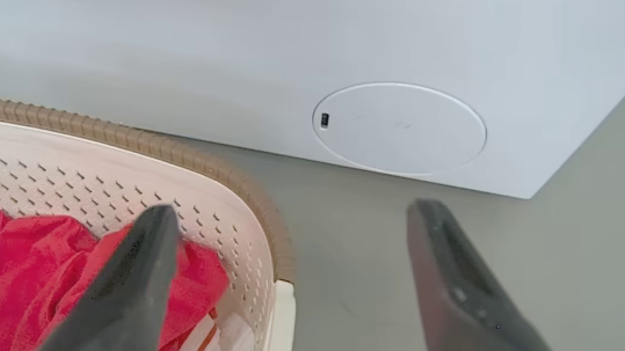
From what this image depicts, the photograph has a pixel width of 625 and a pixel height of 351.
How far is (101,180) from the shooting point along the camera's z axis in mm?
317

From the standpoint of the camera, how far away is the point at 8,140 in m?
0.30

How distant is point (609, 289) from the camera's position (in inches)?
16.19

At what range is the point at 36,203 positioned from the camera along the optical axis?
0.36m

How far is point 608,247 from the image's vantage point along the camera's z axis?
0.42m

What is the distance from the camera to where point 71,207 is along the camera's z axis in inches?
13.86
